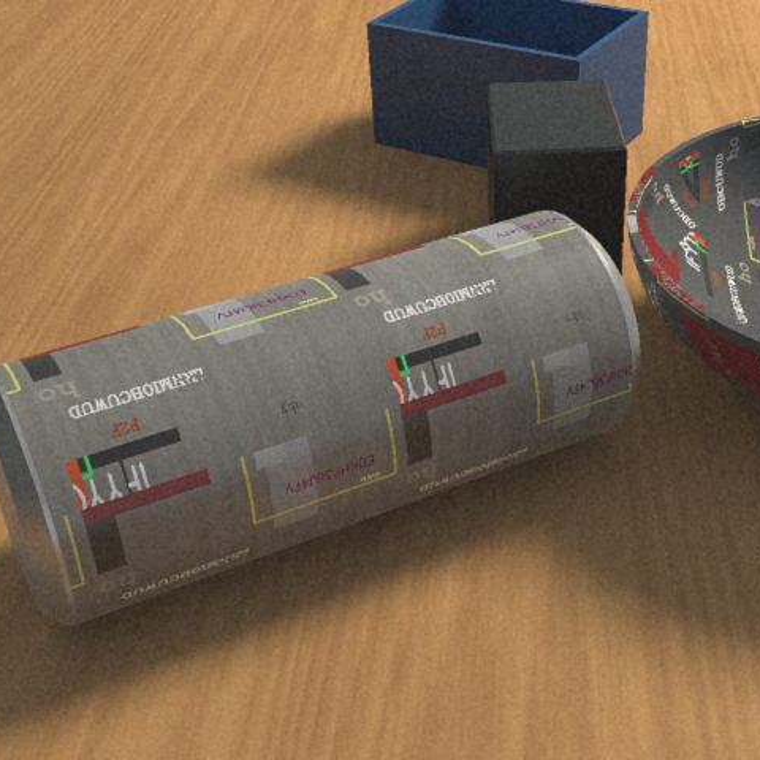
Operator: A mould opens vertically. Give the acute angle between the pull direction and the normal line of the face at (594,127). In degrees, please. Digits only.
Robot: 0
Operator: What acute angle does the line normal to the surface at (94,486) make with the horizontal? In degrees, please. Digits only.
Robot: 31
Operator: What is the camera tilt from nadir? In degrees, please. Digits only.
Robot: 56
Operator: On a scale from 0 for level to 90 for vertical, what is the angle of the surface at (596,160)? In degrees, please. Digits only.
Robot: 90
